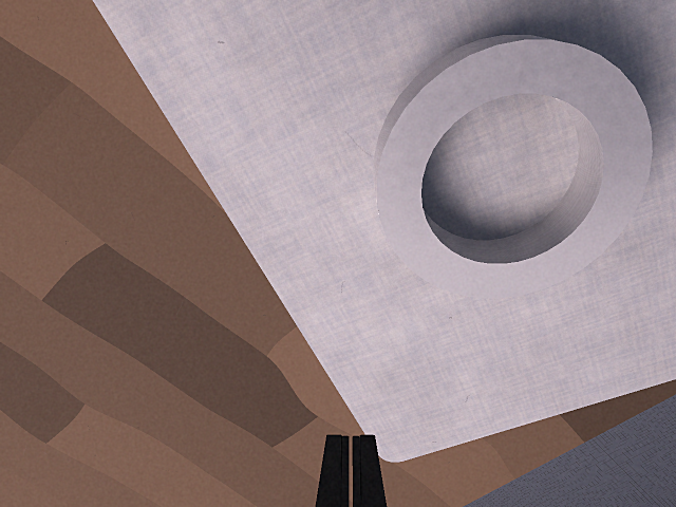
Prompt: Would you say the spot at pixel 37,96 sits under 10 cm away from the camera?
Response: no

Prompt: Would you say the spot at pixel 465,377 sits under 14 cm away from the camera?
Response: no

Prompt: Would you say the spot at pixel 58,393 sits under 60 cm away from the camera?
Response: yes

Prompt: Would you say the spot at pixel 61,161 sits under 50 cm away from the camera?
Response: yes

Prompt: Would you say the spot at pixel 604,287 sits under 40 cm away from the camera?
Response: yes

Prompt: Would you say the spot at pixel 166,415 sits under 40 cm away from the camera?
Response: yes

